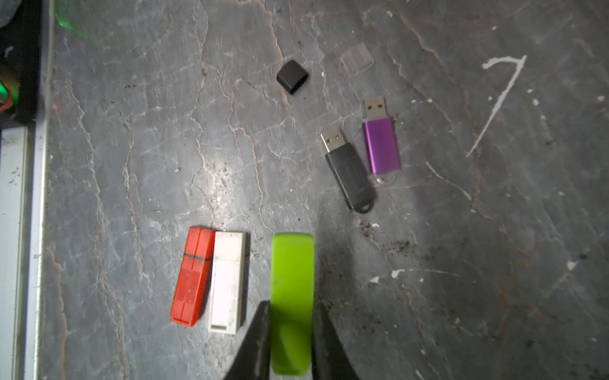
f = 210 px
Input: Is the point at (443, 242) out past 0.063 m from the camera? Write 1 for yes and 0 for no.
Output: 1
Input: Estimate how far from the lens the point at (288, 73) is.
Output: 0.141 m.
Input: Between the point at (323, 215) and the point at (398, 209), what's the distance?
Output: 0.047 m.
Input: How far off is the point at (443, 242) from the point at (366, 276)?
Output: 0.050 m.
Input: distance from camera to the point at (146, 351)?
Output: 0.139 m.
